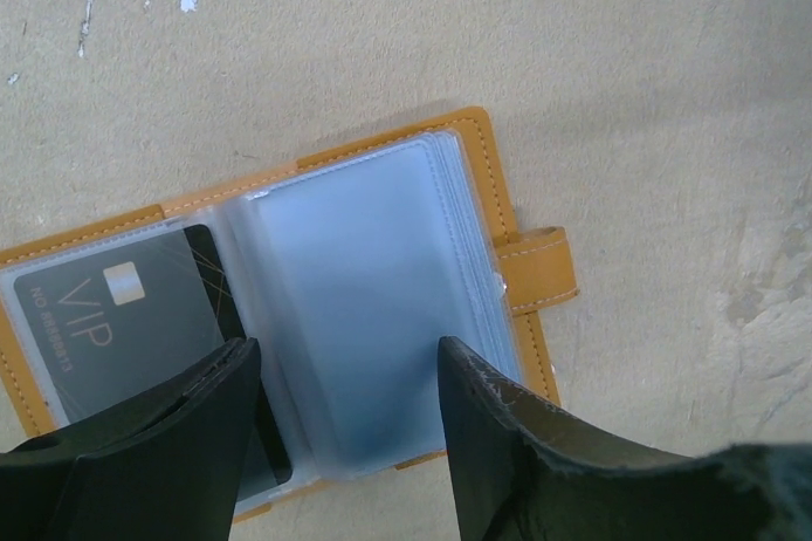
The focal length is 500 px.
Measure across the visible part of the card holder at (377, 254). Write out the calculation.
Physical span ≈ 9.7 cm
Edges: (237, 181), (329, 481)
Span in the image = √((329 − 237)² + (481 − 181)²) = 314 px
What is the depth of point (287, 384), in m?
0.150
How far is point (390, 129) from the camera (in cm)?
15.7
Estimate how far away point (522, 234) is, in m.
0.153
